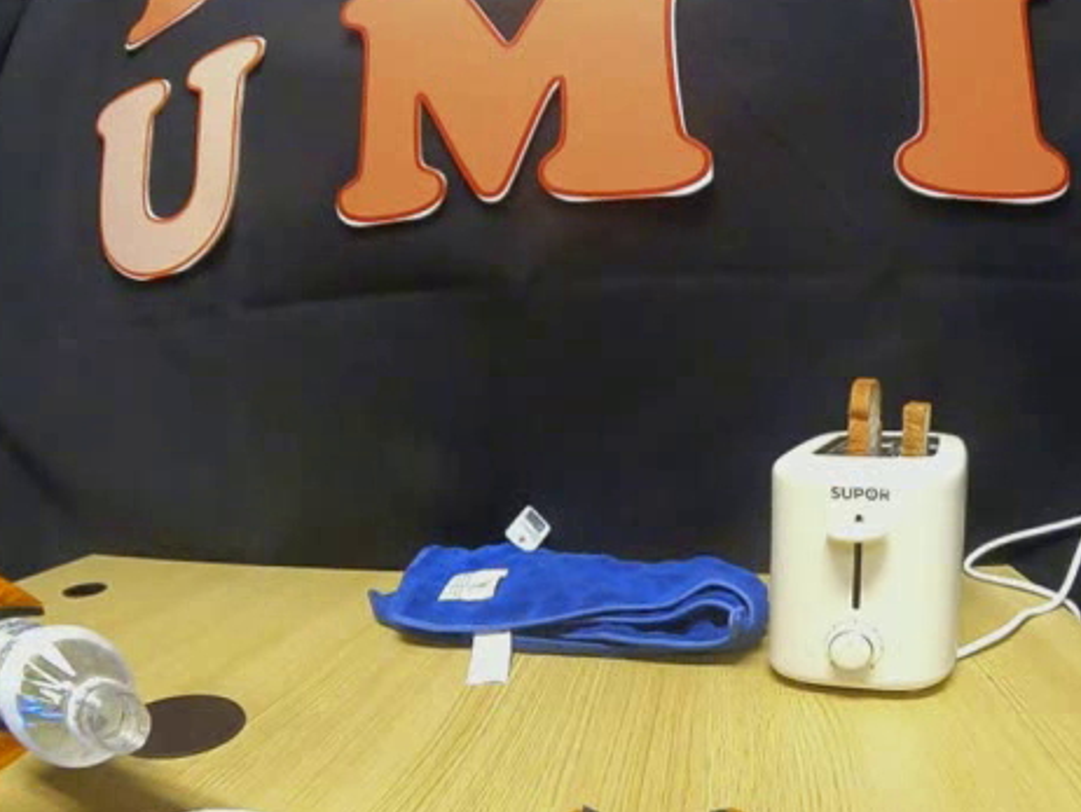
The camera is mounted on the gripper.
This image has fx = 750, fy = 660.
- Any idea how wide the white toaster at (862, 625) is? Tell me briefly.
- Just about 11.7 cm.
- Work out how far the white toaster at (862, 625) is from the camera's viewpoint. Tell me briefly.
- It's 42.3 cm away.
